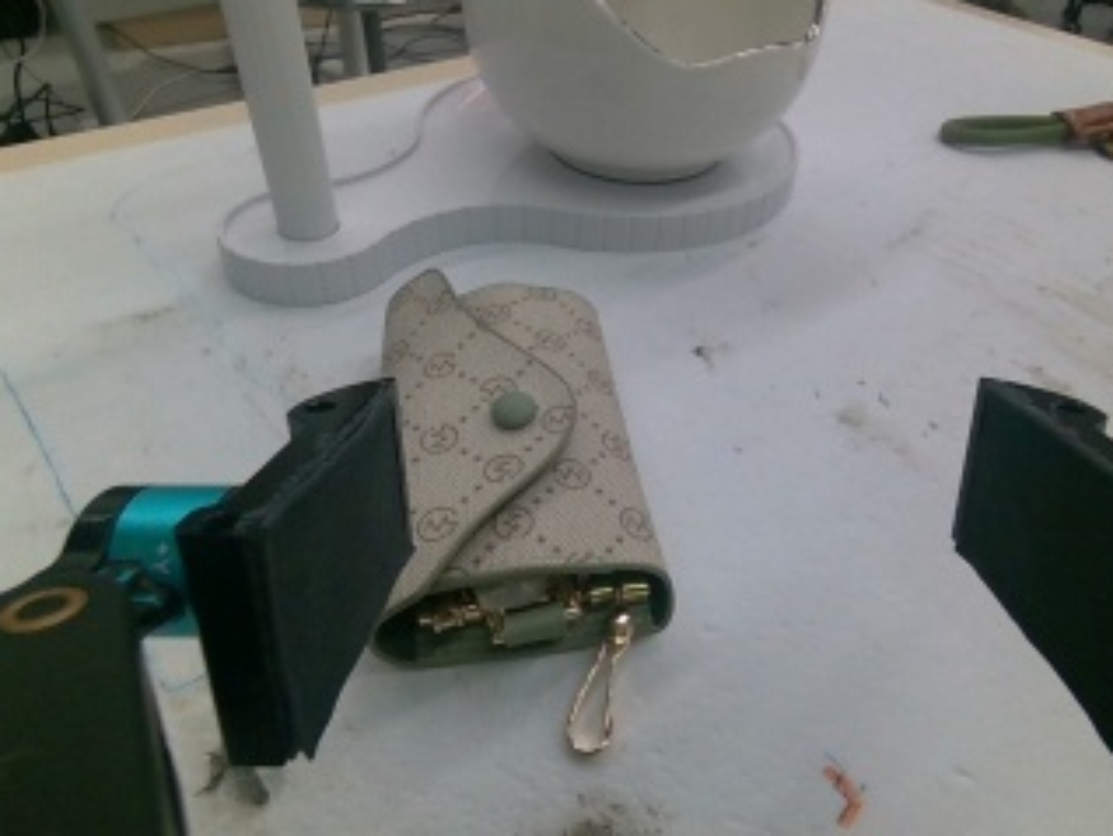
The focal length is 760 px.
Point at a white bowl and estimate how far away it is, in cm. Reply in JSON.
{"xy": [645, 82], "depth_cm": 25.0}
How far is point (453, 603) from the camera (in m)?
0.158
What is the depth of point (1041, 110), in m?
0.453
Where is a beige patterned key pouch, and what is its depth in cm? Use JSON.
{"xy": [537, 568], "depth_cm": 15.2}
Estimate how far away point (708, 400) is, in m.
0.230
